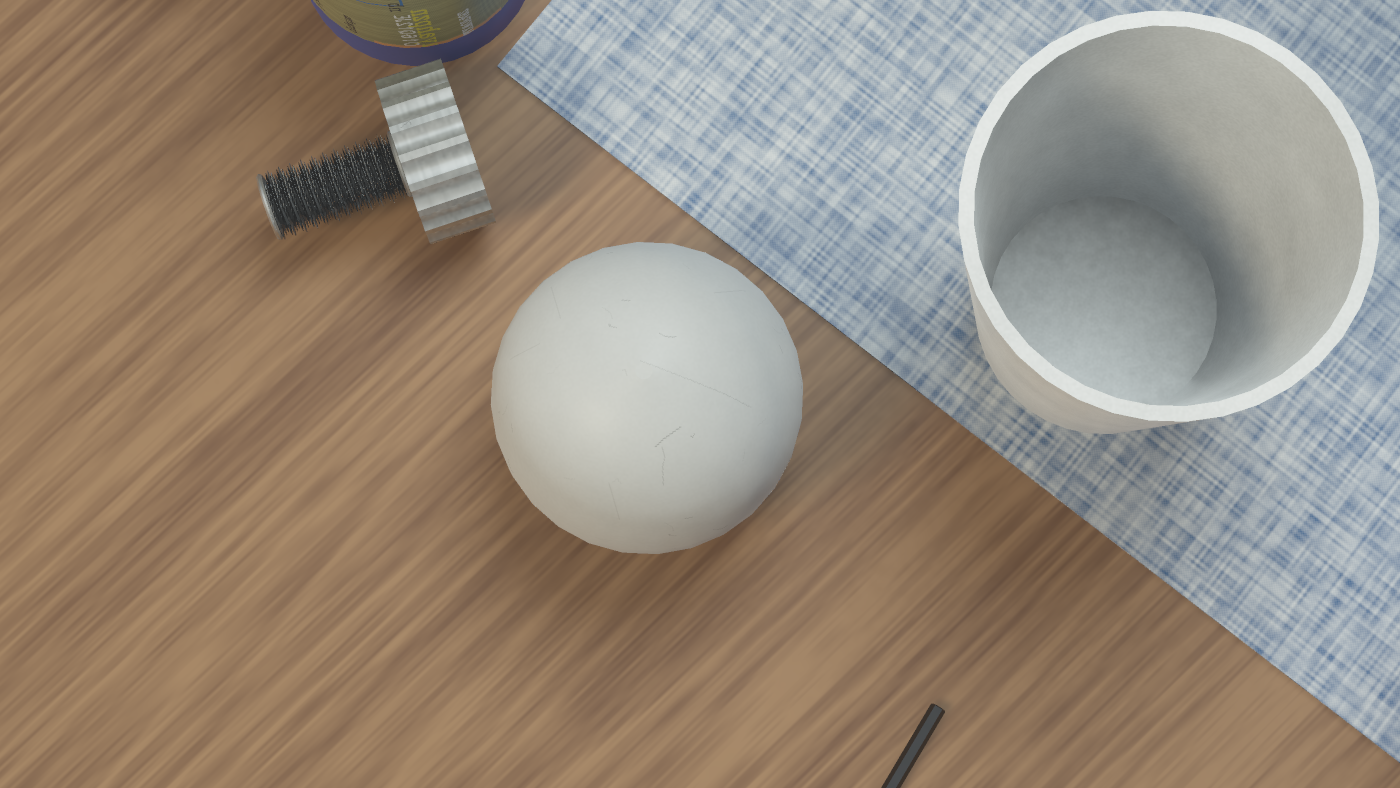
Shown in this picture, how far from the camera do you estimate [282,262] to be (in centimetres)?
64.9

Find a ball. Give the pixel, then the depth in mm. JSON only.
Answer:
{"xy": [647, 397], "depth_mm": 576}

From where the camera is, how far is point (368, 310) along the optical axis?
0.647 m

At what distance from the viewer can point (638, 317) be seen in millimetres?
580

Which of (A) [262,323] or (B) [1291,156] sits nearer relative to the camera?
(B) [1291,156]

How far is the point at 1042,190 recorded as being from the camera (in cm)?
63.0

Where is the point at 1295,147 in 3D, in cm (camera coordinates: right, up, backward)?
(12.0, 5.0, -57.4)

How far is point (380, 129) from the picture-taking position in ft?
2.144

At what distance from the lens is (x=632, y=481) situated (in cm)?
58.1

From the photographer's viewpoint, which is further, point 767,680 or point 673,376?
point 767,680

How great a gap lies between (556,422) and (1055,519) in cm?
12.5

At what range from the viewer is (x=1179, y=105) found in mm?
592

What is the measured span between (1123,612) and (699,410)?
0.119 meters

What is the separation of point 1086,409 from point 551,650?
5.59 inches

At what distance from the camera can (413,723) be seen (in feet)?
2.071

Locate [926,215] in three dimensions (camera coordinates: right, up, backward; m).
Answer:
(0.052, 0.041, -0.649)
